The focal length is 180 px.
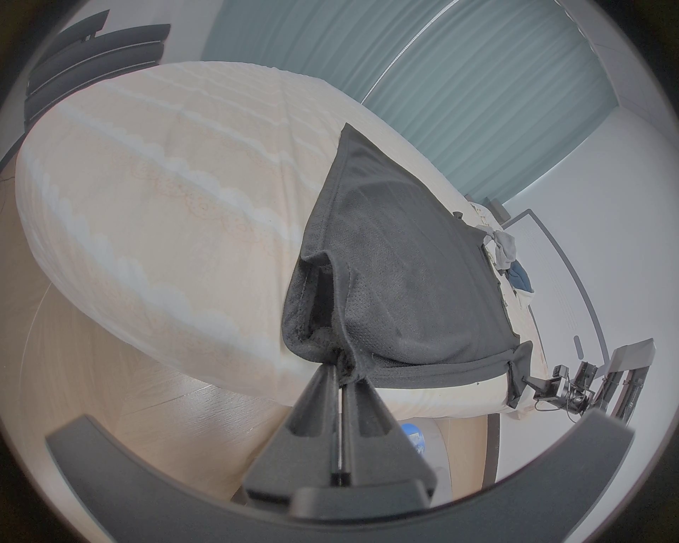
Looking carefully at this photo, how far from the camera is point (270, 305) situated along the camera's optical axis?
0.095 metres

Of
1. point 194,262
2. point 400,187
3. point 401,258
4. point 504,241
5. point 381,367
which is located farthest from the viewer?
point 504,241

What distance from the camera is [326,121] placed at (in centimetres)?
29.9

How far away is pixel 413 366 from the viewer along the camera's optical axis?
0.134 m

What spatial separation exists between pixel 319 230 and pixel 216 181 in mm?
84

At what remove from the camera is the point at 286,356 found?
93 mm

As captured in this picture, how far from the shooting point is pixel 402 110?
111.2 cm

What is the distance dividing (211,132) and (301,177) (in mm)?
102

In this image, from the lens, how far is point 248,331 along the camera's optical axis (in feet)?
0.282

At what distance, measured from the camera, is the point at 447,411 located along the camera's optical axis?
17.3 centimetres

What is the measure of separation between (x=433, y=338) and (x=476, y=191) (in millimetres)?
2094

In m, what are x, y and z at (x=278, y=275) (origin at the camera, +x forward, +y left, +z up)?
(0.105, 0.035, -0.003)

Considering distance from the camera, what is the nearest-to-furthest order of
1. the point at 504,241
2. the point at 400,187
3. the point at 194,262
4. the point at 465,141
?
the point at 194,262, the point at 400,187, the point at 504,241, the point at 465,141

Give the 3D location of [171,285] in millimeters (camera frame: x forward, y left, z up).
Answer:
(72, 83, -7)

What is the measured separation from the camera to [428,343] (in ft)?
0.494

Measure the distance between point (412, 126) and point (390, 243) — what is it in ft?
5.372

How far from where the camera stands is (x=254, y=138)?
15.3cm

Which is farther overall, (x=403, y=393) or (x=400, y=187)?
(x=400, y=187)

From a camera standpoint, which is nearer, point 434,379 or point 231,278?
point 231,278

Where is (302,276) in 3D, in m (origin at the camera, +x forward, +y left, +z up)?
(0.112, 0.022, -0.003)

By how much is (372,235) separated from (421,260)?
77 mm

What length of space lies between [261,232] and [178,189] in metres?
0.064
